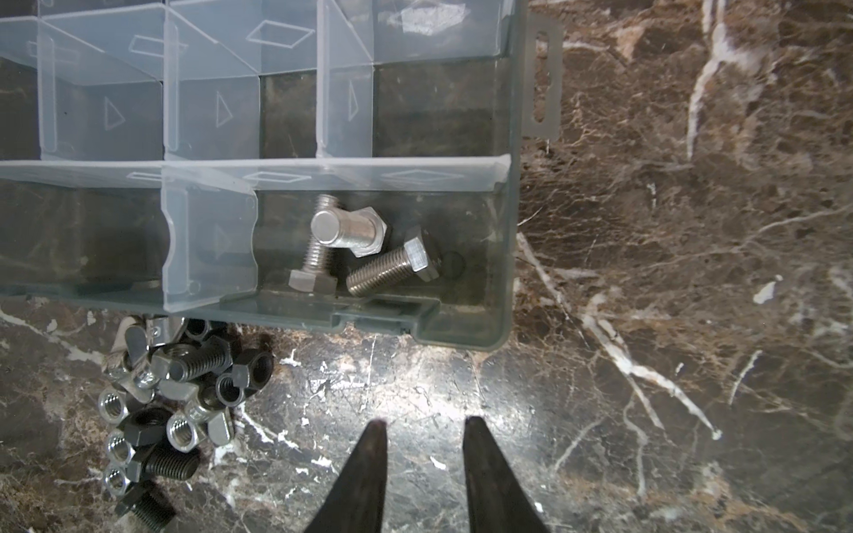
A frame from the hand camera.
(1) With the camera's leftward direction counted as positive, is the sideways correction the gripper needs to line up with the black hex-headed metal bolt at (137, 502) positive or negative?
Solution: positive
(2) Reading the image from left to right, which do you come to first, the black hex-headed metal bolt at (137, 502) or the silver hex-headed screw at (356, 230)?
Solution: the black hex-headed metal bolt
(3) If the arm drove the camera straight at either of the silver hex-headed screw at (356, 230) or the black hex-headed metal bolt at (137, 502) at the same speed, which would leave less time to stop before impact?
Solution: the silver hex-headed screw
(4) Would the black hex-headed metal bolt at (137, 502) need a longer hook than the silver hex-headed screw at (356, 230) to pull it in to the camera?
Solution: yes
